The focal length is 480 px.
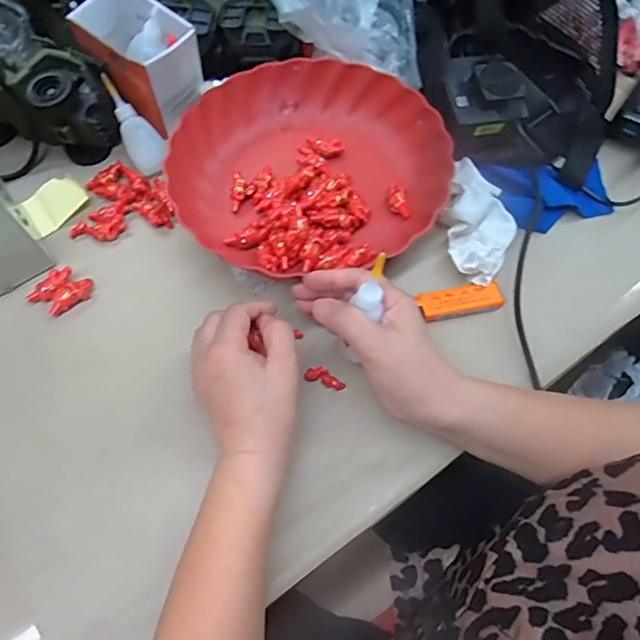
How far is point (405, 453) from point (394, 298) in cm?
11.9

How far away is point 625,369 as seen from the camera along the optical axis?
3.623 ft

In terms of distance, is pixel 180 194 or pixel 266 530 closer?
pixel 266 530

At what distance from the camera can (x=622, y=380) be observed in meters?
1.104

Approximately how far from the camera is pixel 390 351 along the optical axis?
0.312m

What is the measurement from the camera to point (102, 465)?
35.2 centimetres

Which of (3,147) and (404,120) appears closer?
(404,120)

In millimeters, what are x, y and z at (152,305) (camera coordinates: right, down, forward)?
(-146, -13, 422)

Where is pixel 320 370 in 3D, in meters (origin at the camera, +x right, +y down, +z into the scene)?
(0.000, 0.039, 0.377)

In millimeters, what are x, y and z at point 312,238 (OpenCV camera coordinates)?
(-6, -69, 405)

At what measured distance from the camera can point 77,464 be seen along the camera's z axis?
0.349 metres

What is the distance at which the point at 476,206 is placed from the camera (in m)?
0.417

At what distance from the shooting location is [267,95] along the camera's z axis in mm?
488

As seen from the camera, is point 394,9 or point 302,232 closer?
point 302,232

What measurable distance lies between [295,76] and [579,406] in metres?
0.397

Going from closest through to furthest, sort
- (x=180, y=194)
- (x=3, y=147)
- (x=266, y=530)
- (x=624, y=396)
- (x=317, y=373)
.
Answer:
(x=266, y=530) → (x=317, y=373) → (x=180, y=194) → (x=3, y=147) → (x=624, y=396)

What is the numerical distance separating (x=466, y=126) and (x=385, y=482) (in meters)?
0.325

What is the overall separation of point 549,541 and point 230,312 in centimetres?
23.1

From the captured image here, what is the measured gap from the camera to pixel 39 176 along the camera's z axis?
48.4cm

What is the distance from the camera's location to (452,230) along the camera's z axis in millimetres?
424

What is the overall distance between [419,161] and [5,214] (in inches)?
13.82

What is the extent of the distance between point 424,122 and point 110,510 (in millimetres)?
417

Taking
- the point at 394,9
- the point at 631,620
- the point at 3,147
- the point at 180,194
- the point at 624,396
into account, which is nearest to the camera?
the point at 631,620
